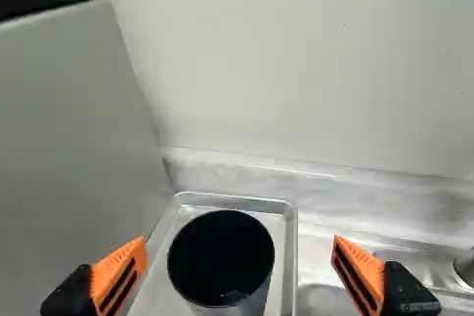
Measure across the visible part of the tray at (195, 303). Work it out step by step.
Actual size ~ 22.0 cm
Edge pixels: (134, 302), (293, 306)
Size in pixels = sqrt((293 - 134)**2 + (306 - 302)**2) = 159 px
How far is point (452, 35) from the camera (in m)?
0.24
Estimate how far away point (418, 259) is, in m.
0.35
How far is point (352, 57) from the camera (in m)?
0.28
